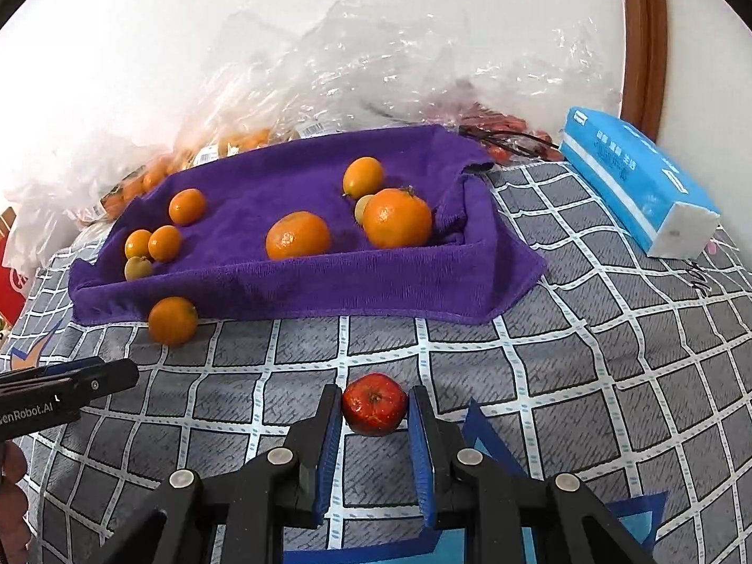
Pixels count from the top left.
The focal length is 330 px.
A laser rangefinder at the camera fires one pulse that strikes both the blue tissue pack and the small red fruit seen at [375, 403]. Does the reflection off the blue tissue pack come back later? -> Yes
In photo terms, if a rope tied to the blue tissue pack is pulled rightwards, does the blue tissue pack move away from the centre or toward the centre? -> Away from the centre
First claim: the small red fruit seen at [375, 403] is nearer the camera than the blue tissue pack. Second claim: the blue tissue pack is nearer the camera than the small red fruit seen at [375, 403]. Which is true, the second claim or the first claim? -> The first claim
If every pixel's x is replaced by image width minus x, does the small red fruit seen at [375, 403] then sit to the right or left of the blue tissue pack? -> Right
